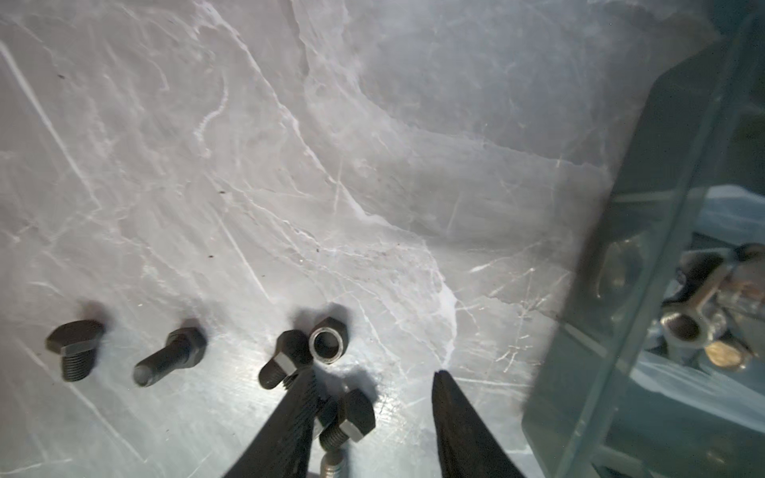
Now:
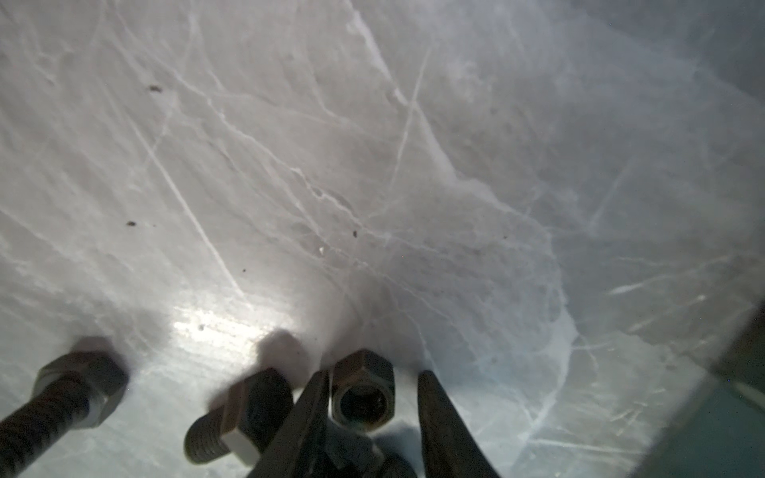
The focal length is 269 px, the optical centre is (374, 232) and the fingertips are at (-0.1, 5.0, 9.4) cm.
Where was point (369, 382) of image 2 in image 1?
[329, 331]
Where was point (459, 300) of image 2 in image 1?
[379, 283]
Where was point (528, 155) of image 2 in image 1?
[402, 198]
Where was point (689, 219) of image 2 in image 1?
[506, 222]
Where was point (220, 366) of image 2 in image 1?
[253, 332]
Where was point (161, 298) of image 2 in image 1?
[224, 295]
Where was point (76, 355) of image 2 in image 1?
[182, 329]
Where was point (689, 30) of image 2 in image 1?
[474, 126]
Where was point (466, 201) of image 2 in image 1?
[373, 226]
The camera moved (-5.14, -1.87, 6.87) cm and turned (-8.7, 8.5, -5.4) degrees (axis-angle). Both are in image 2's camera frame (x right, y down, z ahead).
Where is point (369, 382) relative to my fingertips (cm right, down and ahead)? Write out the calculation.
In image 1: (329, 331)
Lens distortion: small
Without the rotation = (329, 331) rotated by (8.7, -8.5, 5.4) degrees = (282, 283)
Parallax in y = 283 - 382 = -99 px
Pixels from centre = 283 - 232 = 51 px
Depth = (focal length * move down - pixels from centre * move ahead) / parallax = (269 * (-1.87) - 51 * 6.87) / (-99) = (-503.03 - 350.37) / (-99) = -853.4 / (-99) = 8.6 cm
Right of the camera ~ -0.1 cm
Down from the camera ~ 4.5 cm
From the fingertips = (right, down, depth) - fingertips = (-0.1, 4.5, 8.6) - (-0.1, 5.0, 9.4) = (0.0, -0.5, -0.8) cm
Between the fingers? yes
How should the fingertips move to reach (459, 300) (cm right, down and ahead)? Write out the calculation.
In image 1: (379, 283)
Lens distortion: small
Without the rotation = (379, 283) rotated by (8.7, -8.5, 5.4) degrees = (336, 240)
Parallax in x = 336 - 459 = -123 px
Pixels from centre = 336 - 374 = -38 px
Depth = (focal length * move right - pixels from centre * move ahead) / parallax = (269 * (-5.14) - (-38) * 6.87) / (-123) = (-1382.66 - (-261.06)) / (-123) = -1121.6 / (-123) = 9.1 cm
Right of the camera = (x - centre x) * depth / focal length = (459 - 374) * 9.1 / 269 = 2.9 cm
Down from the camera = (y - centre y) * depth / focal length = (300 - 232) * 9.1 / 269 = 2.3 cm
From the fingertips = (right, down, depth) - fingertips = (2.9, 2.3, 9.1) - (-0.1, 5.0, 9.4) = (3.0, -2.7, -0.3) cm
Between the fingers? no
